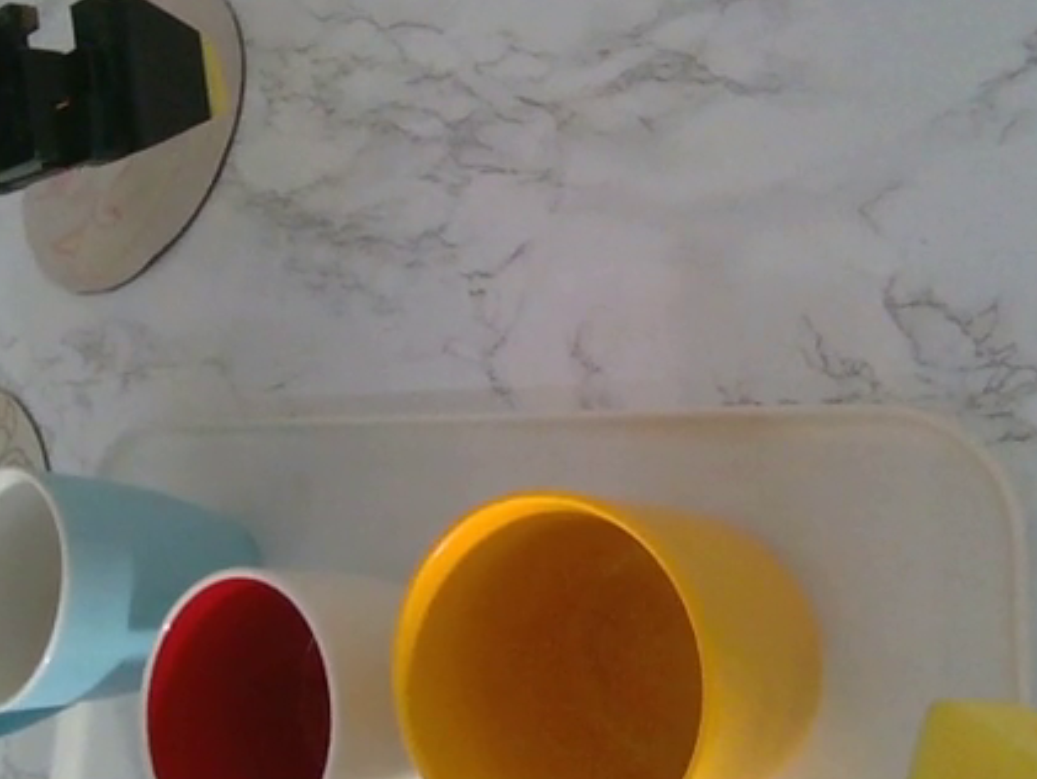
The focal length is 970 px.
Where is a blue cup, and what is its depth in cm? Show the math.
Pixel: (30, 573)
Edges: (48, 475), (124, 691)
Apparent size = √((124 - 48)² + (691 - 475)²) = 229 px
Real size ≈ 8.2 cm
Depth = focal length × real size / apparent size = 970 × 8.2 / 229 = 34.7 cm
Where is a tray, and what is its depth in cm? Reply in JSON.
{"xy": [897, 523], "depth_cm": 26.6}
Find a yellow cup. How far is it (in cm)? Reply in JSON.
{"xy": [612, 659], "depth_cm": 29.9}
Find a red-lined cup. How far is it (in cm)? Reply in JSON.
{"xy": [272, 733], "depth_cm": 34.4}
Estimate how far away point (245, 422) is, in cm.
42.2
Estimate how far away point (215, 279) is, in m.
0.456
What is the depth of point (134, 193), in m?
0.504
